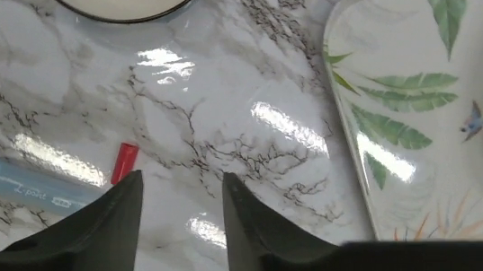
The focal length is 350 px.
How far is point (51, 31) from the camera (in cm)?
23.9
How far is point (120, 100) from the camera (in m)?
0.25
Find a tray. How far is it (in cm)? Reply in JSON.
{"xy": [404, 39], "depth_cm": 26.2}
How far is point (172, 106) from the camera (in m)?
0.25
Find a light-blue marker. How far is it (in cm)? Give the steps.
Location: (2, 179)
Opposite edges: (21, 203), (31, 170)
Apparent size = √((31 - 21)² + (203 - 170)²) = 34 px
Actual size ≈ 2.3 cm
Distance from the camera = focal length × actual size / apparent size = 350 × 2.3 / 34 = 23.7 cm
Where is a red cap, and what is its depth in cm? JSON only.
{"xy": [128, 151], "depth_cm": 25.0}
